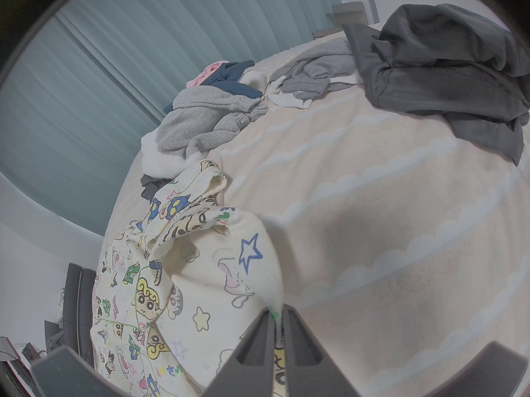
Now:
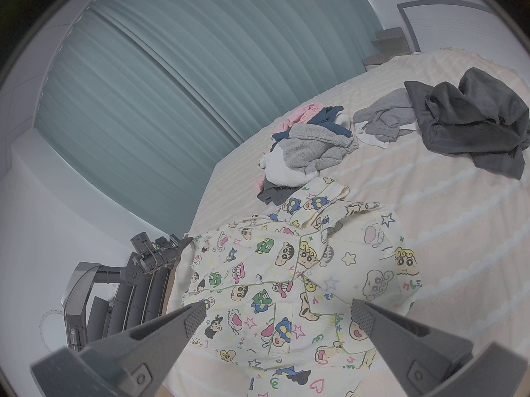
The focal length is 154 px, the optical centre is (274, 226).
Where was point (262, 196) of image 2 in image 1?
[147, 193]
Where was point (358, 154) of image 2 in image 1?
[263, 121]
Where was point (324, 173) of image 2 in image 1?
[211, 154]
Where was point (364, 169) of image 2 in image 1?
[264, 142]
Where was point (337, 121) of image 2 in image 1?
[242, 80]
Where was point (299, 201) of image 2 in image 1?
[159, 204]
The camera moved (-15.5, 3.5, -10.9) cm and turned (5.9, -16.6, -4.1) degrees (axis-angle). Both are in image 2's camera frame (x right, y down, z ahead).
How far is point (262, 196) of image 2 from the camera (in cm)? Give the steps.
In image 1: (147, 193)
Lens distortion: too large to triangulate
Depth by eye ≈ 46.8 cm
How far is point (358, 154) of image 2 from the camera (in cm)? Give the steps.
In image 1: (263, 121)
Lens distortion: too large to triangulate
Depth by eye ≈ 35.2 cm
